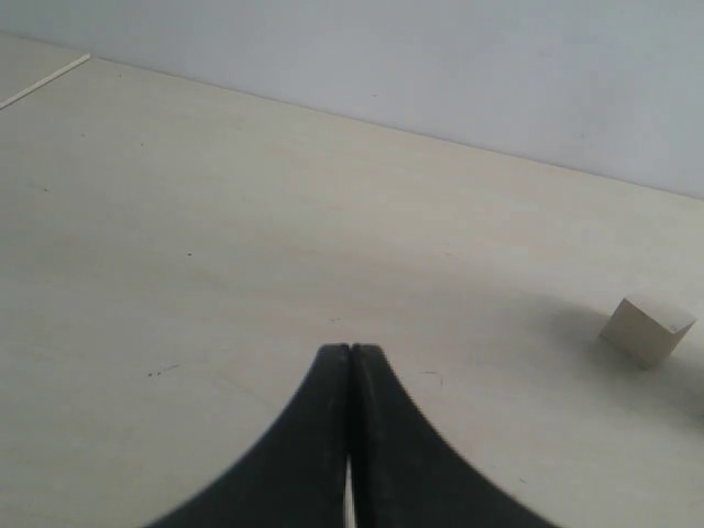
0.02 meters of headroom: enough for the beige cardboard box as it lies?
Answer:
nope
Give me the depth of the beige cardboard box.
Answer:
The beige cardboard box sits about 0.396 meters away.
